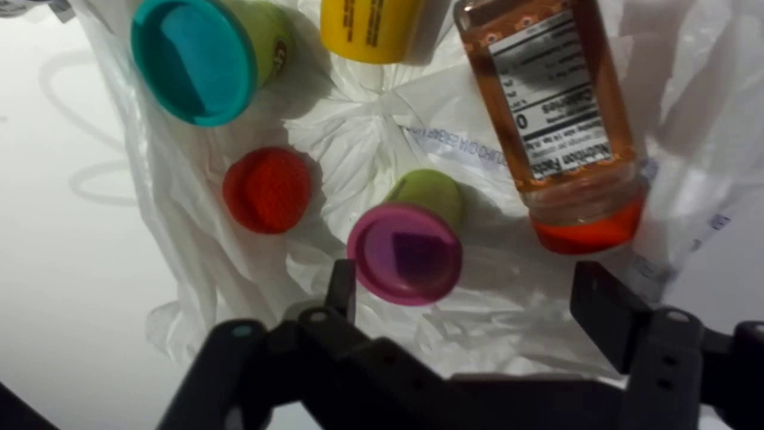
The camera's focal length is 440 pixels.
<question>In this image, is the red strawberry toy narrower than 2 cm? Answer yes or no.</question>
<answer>no</answer>
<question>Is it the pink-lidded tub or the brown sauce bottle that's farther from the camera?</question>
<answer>the pink-lidded tub</answer>
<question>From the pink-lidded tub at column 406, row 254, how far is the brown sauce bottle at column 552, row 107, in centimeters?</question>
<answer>7.7 cm</answer>
